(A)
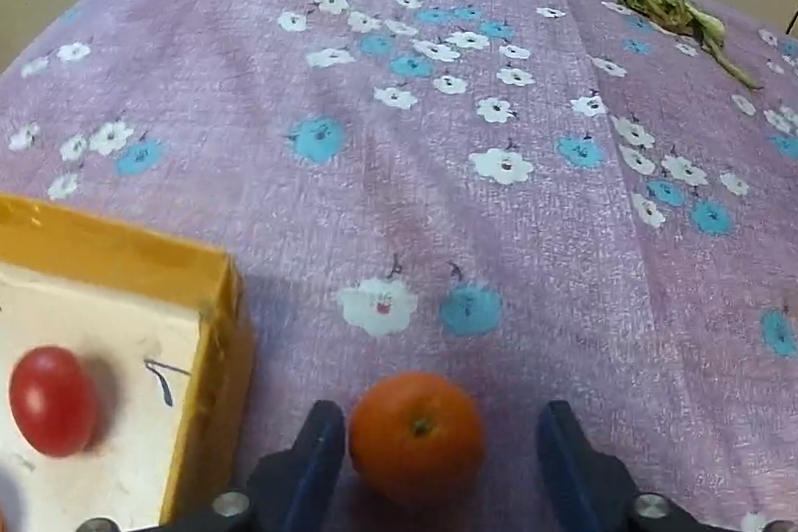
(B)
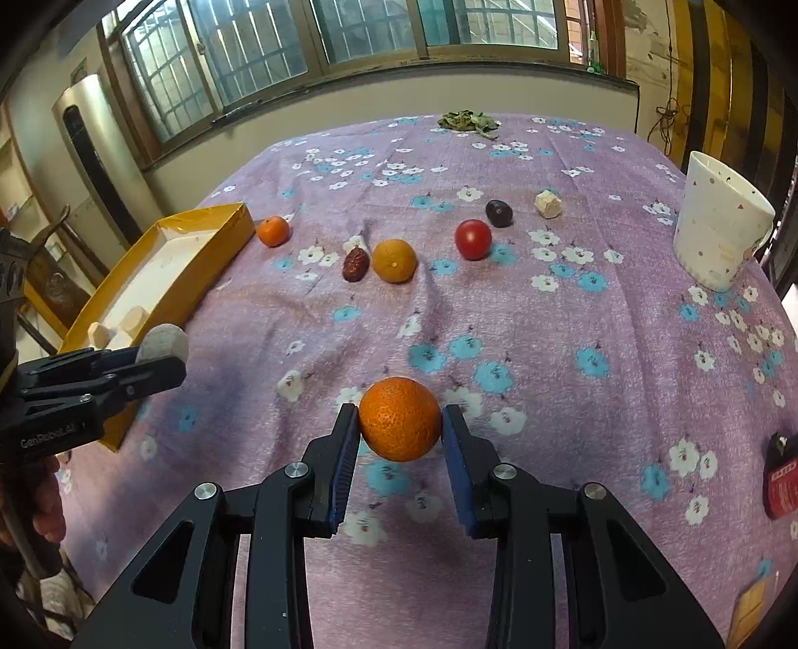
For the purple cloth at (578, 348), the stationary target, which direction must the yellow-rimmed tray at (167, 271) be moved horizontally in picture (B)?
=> Right
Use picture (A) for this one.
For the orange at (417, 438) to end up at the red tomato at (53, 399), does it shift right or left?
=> Left
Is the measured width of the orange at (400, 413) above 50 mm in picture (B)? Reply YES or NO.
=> NO
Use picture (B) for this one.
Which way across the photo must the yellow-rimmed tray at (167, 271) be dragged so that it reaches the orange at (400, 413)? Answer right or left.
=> Right
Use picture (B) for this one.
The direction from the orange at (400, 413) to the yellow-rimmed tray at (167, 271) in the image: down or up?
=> Up
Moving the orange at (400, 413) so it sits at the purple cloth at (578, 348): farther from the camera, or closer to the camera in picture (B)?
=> Farther
